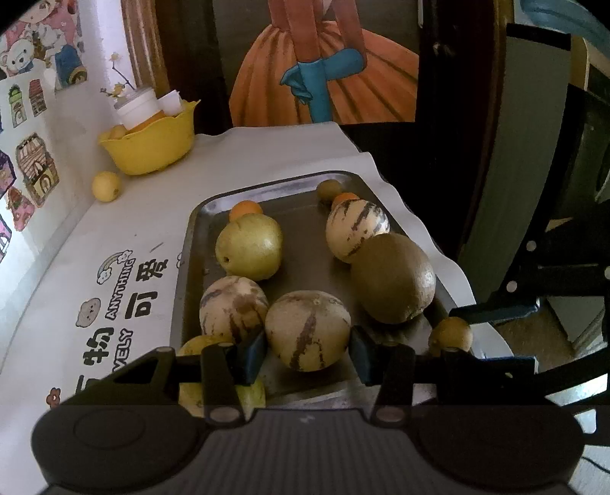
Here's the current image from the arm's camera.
How far off is point [221, 366] from whoever took this picture, in centimeters? A rough figure will do. Write numbers in words. nine centimetres
So how far away from us is point [304, 113] in this picture, in centimeters? A rough figure will do. Write numbers in words. seventy-seven centimetres
Say which is more distant from the camera: point [241, 284] or point [187, 175]. point [187, 175]
camera to point [323, 75] distance pls
Use centimeters. A rough figure will do. Write numbers in words. sixty-nine centimetres
What's the range from the camera to point [86, 351], in centimeters? A rough figure will do. Write numbers in words. nineteen centimetres
